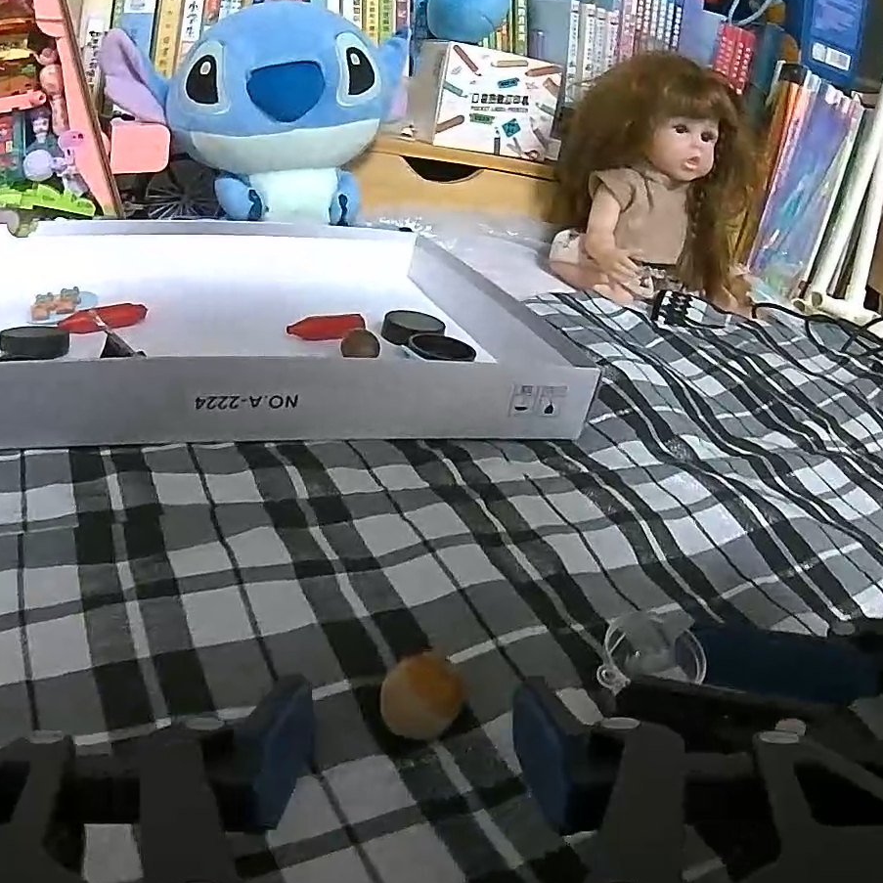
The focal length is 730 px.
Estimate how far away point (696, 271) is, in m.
0.593
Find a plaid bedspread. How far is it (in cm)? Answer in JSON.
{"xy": [29, 565], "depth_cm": 18.9}
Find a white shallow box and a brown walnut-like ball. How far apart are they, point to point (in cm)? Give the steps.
White shallow box: at (225, 403), depth ≈ 25.1 cm
Brown walnut-like ball: at (419, 697), depth ≈ 16.6 cm
Offset across the image ≈ 10.7 cm
Depth offset = 25.1 - 16.6 = 8.5 cm
Distance = sqrt(offset across the image^2 + depth offset^2) = sqrt(10.7^2 + 8.5^2) = 13.7 cm
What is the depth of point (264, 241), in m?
0.434
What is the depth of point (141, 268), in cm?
40.0
